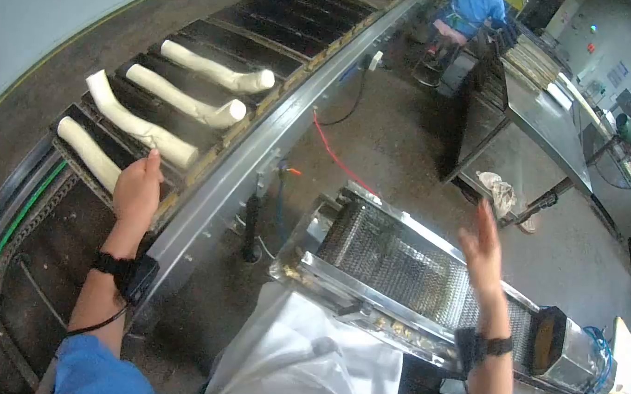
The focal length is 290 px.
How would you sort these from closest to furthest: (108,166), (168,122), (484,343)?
(484,343) < (108,166) < (168,122)

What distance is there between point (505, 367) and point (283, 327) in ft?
1.433

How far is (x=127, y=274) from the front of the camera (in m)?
0.302

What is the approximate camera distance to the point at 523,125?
1.136m

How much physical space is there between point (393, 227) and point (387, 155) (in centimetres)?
121.9

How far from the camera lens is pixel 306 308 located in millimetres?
642

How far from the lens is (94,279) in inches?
10.98

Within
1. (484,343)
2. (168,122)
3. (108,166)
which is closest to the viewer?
(484,343)

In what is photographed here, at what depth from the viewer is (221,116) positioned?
0.522 metres

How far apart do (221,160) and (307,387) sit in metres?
0.456

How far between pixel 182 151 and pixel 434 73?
244.9cm

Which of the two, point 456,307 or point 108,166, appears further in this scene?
point 456,307

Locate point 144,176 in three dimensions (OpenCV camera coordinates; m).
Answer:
(-0.258, -0.029, 0.375)

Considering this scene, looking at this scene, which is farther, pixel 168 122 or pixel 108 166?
pixel 168 122

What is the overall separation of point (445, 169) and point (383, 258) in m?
1.322

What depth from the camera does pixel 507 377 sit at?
0.927 ft

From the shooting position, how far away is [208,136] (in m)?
0.551

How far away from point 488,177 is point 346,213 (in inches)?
61.29

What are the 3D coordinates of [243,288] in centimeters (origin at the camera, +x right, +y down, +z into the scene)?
(-34.0, 43.8, 128.7)

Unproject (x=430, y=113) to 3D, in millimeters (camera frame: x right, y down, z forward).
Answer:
(868, -621, 1963)

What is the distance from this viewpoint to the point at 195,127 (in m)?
0.550

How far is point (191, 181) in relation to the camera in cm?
48.2
